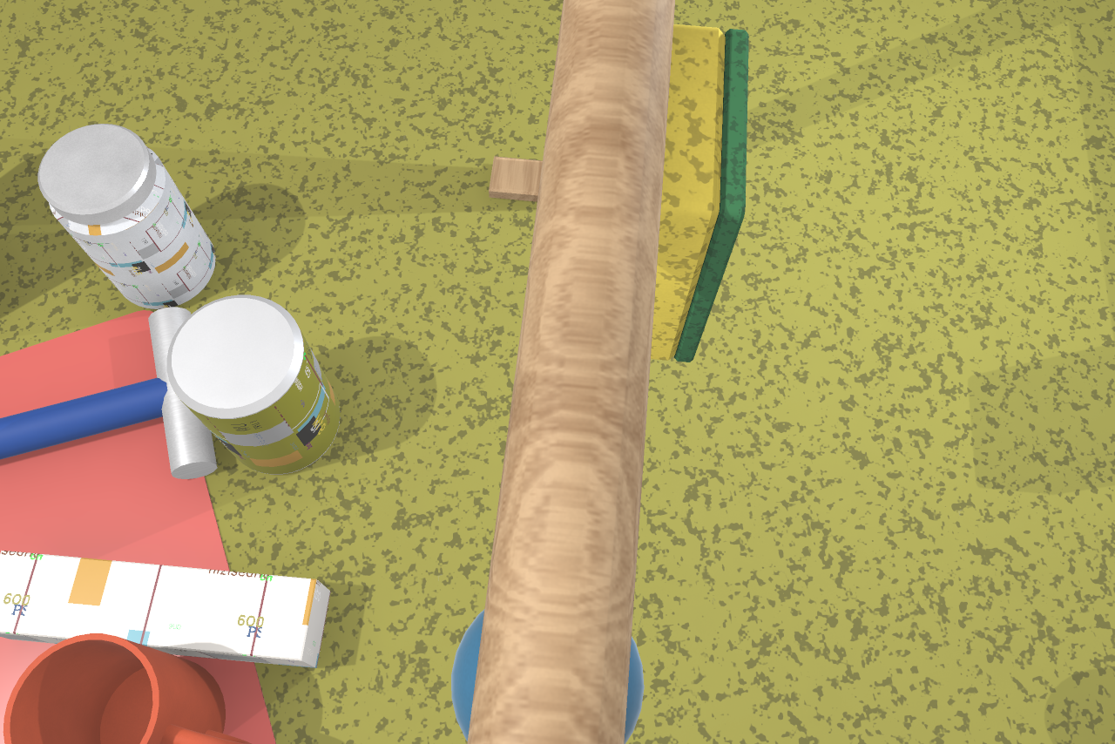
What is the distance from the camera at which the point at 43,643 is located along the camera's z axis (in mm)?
559

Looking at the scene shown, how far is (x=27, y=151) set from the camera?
0.697 metres

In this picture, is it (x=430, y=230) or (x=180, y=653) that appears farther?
(x=430, y=230)

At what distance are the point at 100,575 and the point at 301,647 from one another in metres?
0.124

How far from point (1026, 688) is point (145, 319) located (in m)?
0.602

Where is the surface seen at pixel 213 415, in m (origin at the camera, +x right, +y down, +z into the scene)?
(-0.183, 0.023, 0.505)

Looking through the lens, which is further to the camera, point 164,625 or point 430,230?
point 430,230

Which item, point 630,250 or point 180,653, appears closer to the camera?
point 630,250

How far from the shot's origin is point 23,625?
0.525 meters

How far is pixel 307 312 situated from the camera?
64.8 centimetres

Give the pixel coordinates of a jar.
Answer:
(127, 214)

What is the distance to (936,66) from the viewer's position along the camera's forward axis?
29.08 inches

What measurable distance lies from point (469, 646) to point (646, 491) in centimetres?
40.5

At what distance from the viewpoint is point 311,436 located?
0.573 metres

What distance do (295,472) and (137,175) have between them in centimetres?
20.1

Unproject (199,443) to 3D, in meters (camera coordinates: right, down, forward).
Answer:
(-0.220, 0.044, 0.584)

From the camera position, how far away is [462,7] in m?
0.756

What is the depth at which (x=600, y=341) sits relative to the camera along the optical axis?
18.4 centimetres

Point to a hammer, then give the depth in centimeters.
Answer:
(122, 413), 59.3 centimeters
